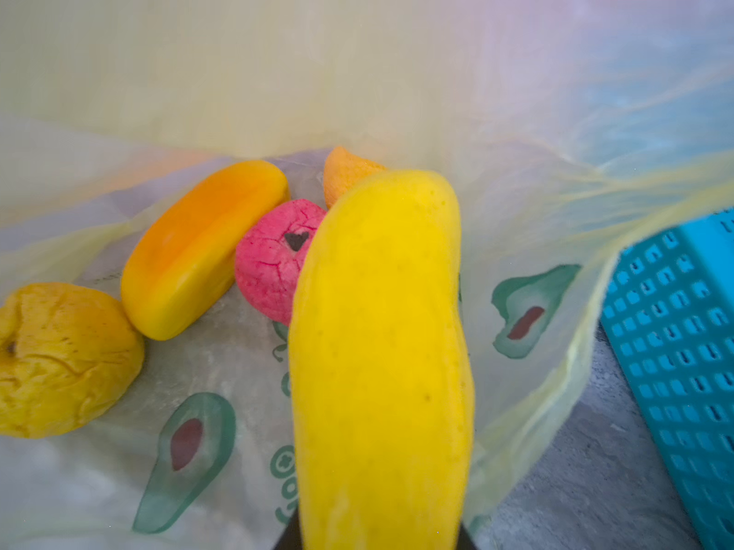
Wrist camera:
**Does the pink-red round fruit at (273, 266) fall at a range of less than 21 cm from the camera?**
yes

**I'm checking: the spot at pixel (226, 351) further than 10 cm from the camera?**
yes

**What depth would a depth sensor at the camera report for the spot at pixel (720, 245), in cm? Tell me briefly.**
It's 10.5 cm away.

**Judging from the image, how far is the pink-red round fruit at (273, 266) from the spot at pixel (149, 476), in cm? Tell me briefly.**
It comes to 13.2 cm.

